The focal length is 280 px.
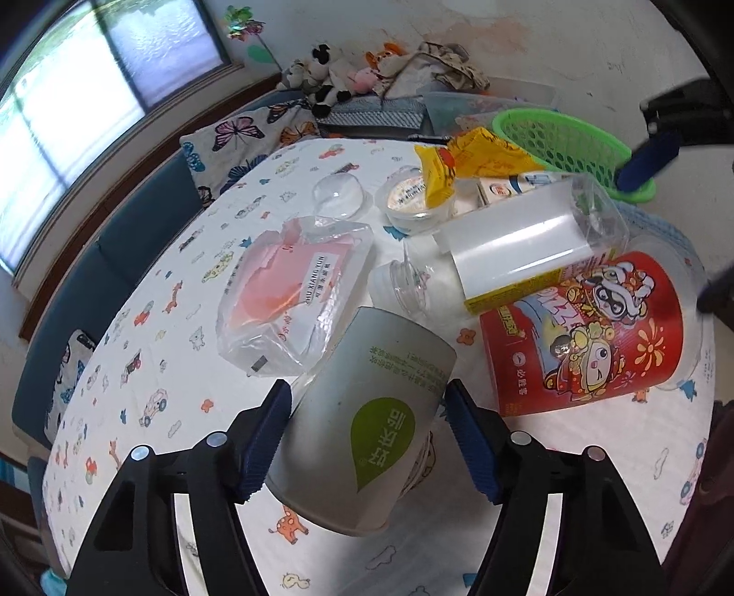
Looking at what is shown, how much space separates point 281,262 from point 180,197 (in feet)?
3.426

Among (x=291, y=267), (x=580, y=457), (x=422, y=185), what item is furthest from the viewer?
(x=422, y=185)

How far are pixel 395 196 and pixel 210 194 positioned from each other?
0.962 m

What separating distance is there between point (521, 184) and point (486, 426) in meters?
0.192

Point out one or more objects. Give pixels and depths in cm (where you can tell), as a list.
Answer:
- clear dome lid (337, 197)
- small tub (411, 202): 22.4 cm
- white paper cup (367, 427): 9.1 cm
- pink-filled clear bag (294, 294)

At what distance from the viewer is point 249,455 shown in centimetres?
7.0

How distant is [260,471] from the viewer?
0.075 meters

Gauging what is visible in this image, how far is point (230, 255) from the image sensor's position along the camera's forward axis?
304mm

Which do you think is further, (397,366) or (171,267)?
(171,267)

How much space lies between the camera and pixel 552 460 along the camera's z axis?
0.064 meters

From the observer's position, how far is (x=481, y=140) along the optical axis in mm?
155

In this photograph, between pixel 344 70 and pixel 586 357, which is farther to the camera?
pixel 344 70

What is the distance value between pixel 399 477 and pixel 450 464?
0.059m

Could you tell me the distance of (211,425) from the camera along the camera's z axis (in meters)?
0.187

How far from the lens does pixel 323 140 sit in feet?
1.429

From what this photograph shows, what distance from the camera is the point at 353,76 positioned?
2.965 feet

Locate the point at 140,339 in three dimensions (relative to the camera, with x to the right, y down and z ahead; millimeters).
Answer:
(-289, 36, 275)

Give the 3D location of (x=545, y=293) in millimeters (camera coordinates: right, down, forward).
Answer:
(86, -9, 116)
